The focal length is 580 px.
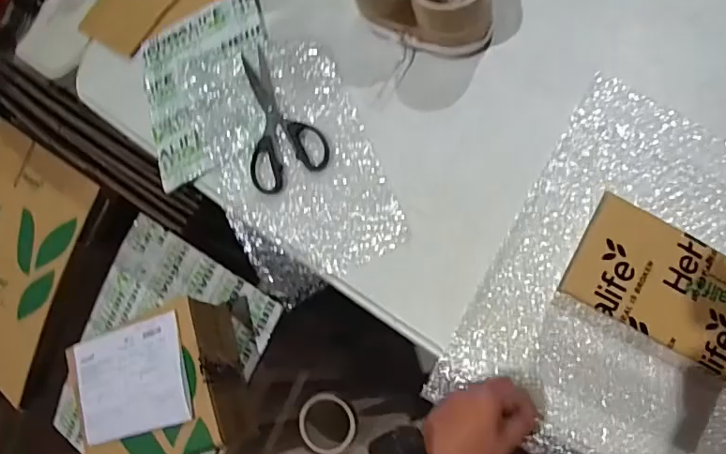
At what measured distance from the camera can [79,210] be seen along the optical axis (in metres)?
0.95

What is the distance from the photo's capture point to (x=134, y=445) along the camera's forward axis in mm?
765

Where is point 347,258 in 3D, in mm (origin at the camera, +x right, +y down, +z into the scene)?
(-17, 34, 631)

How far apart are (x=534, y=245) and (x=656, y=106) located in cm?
22.7

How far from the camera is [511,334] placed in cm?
56.4

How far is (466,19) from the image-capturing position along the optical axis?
0.63m

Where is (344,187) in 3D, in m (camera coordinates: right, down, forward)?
(-0.022, -0.045, 0.657)

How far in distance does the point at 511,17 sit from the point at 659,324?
426 millimetres

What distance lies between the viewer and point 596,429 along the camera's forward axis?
20.40 inches

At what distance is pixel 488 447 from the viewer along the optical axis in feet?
1.48

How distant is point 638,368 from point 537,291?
0.435 ft

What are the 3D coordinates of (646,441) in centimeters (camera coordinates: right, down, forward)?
(28.3, 21.3, 50.0)

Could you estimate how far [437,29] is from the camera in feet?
2.12

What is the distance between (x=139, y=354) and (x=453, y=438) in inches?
20.35

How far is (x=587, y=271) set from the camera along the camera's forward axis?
463mm

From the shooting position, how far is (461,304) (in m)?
0.58
